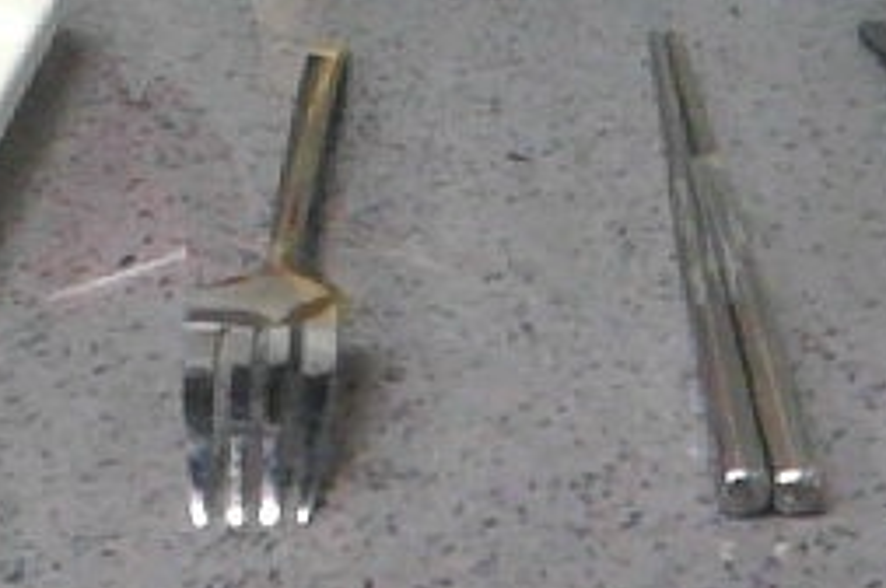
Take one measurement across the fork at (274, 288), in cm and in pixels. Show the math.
True span ~ 2.2 cm
Endpoints: (196, 287), (336, 290)
Span in the image = sqrt((336 - 196)**2 + (290 - 287)**2) = 140 px
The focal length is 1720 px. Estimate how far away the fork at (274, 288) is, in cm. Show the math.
Depth = focal length * true span / span in the image = 1720 * 2.2 / 140 = 27.0 cm
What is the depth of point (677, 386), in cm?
27.0
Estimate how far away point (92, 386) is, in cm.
27.2
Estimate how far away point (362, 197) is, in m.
0.33
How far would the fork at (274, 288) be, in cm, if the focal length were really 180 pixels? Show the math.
Depth = focal length * true span / span in the image = 180 * 2.2 / 140 = 2.8 cm
